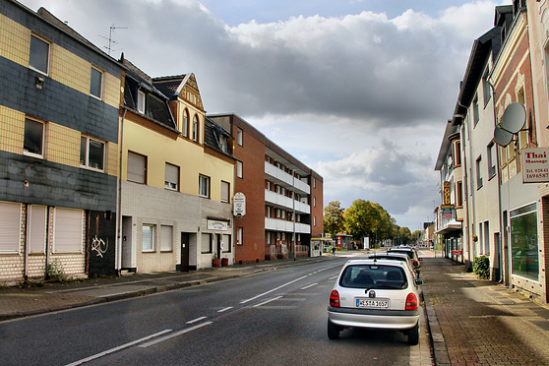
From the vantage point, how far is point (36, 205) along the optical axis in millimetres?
16210

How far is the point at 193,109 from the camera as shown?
1134 inches

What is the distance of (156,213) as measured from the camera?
24.0 m

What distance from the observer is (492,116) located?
63.8 feet

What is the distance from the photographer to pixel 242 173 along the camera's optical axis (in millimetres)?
37805

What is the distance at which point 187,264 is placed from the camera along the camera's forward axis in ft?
91.4

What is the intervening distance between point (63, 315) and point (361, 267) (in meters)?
7.03

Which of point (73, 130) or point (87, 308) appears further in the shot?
point (73, 130)

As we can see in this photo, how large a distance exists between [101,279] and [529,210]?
1558cm

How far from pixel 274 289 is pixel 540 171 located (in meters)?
9.70

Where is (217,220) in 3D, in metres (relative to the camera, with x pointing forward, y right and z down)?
(31.43, -3.85, 2.57)

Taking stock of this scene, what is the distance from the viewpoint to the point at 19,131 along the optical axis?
15.6m

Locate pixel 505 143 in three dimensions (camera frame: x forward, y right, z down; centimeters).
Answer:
(1412, 688, -119)

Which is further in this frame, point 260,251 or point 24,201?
point 260,251

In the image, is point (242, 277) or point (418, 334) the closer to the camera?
point (418, 334)

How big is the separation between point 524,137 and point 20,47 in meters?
16.6

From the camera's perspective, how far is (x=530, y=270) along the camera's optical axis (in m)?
13.7

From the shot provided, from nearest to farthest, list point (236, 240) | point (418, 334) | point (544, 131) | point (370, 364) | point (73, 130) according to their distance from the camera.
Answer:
point (370, 364), point (418, 334), point (544, 131), point (73, 130), point (236, 240)

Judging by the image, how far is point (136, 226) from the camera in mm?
22038

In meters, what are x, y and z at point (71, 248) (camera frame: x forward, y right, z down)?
(17.89, -7.94, 2.56)

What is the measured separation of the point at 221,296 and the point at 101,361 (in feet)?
27.8

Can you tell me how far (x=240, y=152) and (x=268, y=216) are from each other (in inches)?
422

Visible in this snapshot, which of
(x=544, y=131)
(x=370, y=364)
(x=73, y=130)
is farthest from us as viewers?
(x=73, y=130)
